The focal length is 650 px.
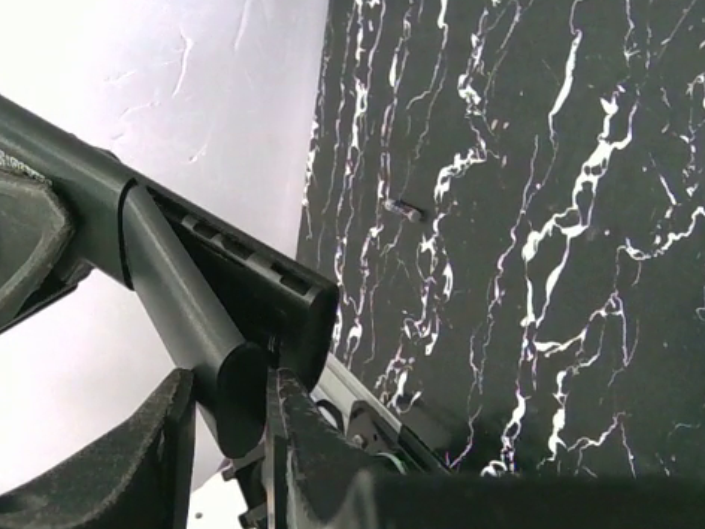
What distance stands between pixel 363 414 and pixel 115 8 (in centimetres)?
45.7

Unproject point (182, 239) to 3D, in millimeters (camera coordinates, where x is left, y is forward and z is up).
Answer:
(43, 160, 6)

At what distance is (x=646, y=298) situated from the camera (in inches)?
14.41

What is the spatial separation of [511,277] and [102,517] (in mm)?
421

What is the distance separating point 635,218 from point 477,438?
19.5cm

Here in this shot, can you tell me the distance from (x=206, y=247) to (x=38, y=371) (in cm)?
63.1

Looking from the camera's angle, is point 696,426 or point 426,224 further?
point 426,224

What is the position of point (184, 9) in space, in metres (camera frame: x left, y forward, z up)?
(0.169, 0.645, 0.254)

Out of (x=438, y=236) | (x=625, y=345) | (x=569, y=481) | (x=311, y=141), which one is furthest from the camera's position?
(x=311, y=141)

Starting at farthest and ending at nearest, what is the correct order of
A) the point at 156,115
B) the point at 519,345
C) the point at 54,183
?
the point at 156,115, the point at 519,345, the point at 54,183

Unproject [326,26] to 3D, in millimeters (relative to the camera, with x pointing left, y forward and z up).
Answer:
(30, 695, 248)

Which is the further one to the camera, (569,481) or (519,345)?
(519,345)

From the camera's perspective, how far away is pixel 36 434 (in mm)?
708

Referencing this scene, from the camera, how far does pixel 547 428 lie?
1.389 feet

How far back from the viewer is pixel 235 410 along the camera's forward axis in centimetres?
13.9

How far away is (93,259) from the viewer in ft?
0.60

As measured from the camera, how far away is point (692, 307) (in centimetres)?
34.4

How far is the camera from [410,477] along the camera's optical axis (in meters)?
0.04

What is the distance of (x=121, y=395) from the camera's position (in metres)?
0.74

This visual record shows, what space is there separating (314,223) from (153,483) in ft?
2.13

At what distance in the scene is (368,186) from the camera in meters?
0.62

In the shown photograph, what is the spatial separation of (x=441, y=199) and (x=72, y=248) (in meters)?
0.37

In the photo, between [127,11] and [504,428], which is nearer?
[504,428]
